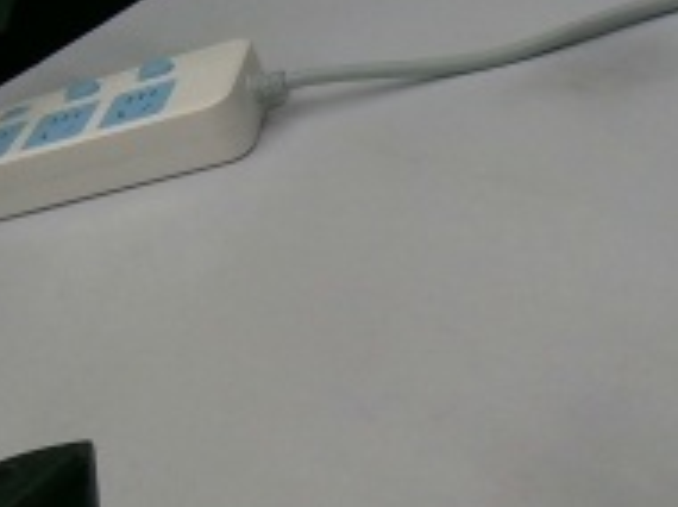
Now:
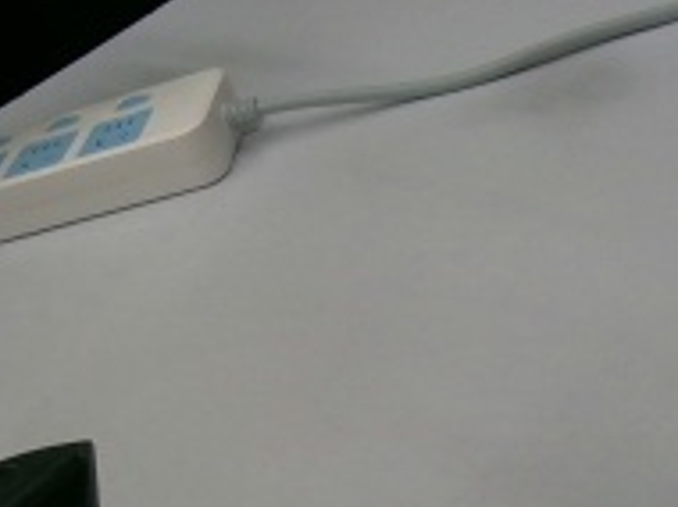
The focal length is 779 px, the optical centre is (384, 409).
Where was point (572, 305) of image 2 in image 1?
[621, 296]
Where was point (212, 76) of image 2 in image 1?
[237, 47]
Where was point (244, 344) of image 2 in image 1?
[272, 328]
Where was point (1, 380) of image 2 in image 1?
[19, 359]
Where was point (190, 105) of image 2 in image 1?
[216, 76]
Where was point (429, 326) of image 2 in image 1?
[468, 315]
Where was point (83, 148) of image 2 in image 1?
[105, 119]
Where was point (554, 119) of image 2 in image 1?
[598, 99]
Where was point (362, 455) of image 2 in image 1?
[398, 449]
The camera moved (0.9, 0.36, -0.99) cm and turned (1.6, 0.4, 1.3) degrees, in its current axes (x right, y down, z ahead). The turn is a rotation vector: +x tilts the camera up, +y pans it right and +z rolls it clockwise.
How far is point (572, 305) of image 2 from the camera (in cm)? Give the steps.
In image 1: (621, 296)
Lens distortion: small
Without the rotation = (621, 296) rotated by (-1.6, -0.4, -1.3) degrees = (612, 313)
Shift in x = 612 - 572 = 40 px
Pixels from centre = 612 - 384 = 228 px
Depth = (focal length * move right - pixels from centre * move ahead) / shift = (779 * 0.9 - 228 * (-0.99)) / 40 = (701.1 - (-225.72)) / 40 = 926.82 / 40 = 23.2 cm
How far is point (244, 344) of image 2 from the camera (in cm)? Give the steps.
In image 1: (272, 328)
Lens distortion: small
Without the rotation = (272, 328) rotated by (-1.6, -0.4, -1.3) degrees = (265, 352)
Shift in x = 265 - 244 = 21 px
Pixels from centre = 265 - 384 = -119 px
Depth = (focal length * move right - pixels from centre * move ahead) / shift = (779 * 0.9 - (-119) * (-0.99)) / 21 = (701.1 - 117.81) / 21 = 583.29 / 21 = 27.8 cm
